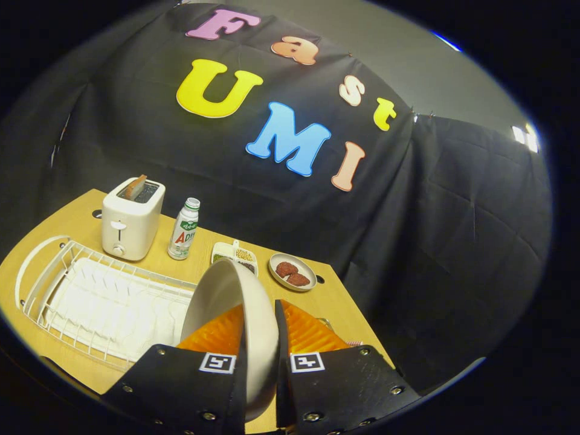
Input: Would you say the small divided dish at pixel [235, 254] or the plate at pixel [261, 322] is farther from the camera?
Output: the small divided dish
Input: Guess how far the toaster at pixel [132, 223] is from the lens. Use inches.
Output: 12.3 in
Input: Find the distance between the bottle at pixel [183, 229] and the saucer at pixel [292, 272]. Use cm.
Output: 38.1 cm
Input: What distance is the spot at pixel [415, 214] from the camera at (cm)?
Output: 98.3 cm
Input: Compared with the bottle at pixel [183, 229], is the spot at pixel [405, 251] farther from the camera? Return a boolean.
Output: true
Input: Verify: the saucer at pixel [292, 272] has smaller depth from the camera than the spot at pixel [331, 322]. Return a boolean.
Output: false
